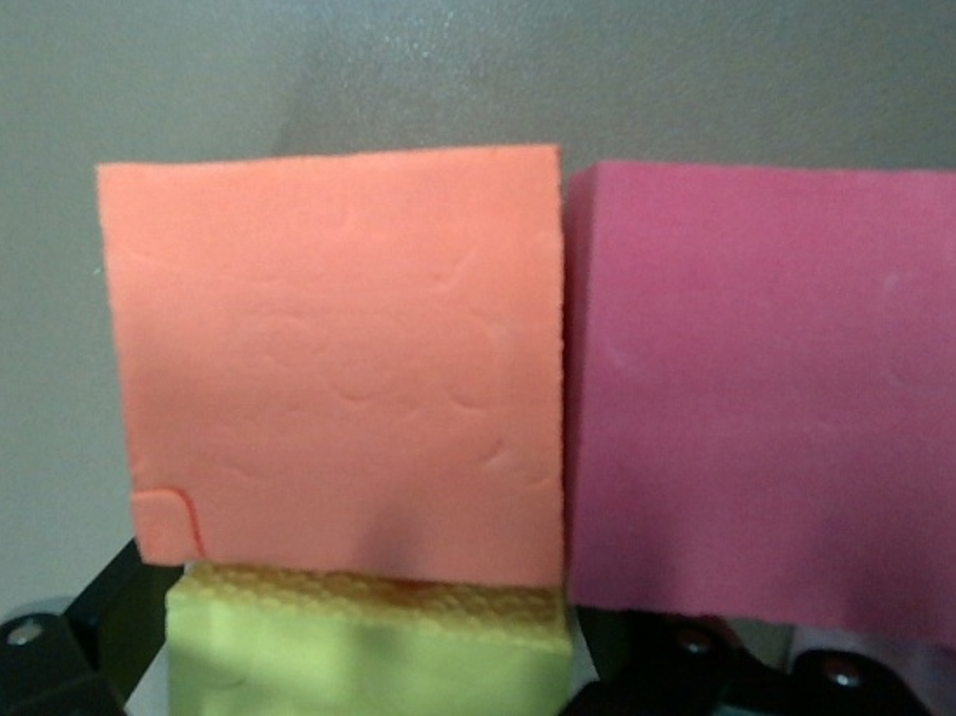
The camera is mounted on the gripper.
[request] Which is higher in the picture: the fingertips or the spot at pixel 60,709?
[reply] the fingertips
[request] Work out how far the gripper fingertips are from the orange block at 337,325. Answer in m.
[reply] 0.096 metres
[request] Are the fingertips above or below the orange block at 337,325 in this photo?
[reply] below
